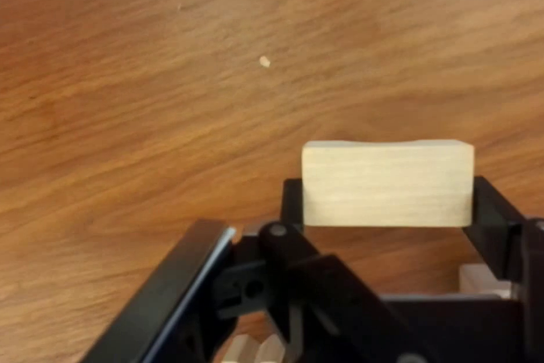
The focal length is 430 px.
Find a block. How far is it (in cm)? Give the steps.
Location: (376, 183)
Endpoints: (303, 183), (472, 183)
Apparent span = 472 - 303 = 169 px
True span ~ 6.1 cm
Depth = focal length * true span / apparent span = 430 * 6.1 / 169 = 15.5 cm
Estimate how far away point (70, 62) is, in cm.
21.2
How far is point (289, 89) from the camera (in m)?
0.201
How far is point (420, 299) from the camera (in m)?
0.096
